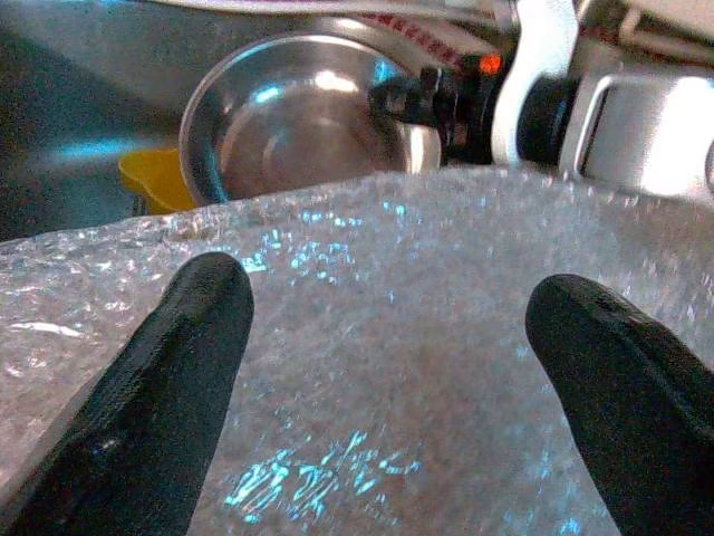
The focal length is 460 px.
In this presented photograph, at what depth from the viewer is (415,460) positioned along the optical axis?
0.374ft

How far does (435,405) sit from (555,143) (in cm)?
15.8

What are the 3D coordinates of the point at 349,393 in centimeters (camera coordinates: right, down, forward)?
(-0.3, 3.4, 12.2)

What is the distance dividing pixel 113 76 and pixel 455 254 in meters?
0.377

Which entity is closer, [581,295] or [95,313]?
[581,295]

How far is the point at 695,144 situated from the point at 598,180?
0.039 m

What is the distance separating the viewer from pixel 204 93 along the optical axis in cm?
28.6

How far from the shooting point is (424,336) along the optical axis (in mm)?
139

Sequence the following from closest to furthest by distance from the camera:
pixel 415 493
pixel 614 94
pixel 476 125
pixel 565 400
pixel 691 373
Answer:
1. pixel 691 373
2. pixel 565 400
3. pixel 415 493
4. pixel 614 94
5. pixel 476 125

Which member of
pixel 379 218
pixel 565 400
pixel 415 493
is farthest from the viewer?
pixel 379 218

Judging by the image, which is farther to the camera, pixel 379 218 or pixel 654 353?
pixel 379 218

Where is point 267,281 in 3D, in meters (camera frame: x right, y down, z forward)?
(-0.029, 0.004, 0.137)

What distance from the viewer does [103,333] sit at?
0.377ft

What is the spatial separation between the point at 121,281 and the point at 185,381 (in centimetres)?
7.0

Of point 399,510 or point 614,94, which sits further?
point 614,94

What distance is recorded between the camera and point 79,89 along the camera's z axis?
38.4 cm

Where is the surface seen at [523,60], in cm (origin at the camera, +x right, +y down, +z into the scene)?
(8.0, -10.3, 22.2)

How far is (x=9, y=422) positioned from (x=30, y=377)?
0.010m

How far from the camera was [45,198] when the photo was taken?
0.368 m

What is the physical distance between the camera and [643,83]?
194mm

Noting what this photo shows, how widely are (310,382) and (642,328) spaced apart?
7.8 cm

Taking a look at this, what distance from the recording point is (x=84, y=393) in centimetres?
6.3

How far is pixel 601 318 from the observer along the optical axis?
0.263ft
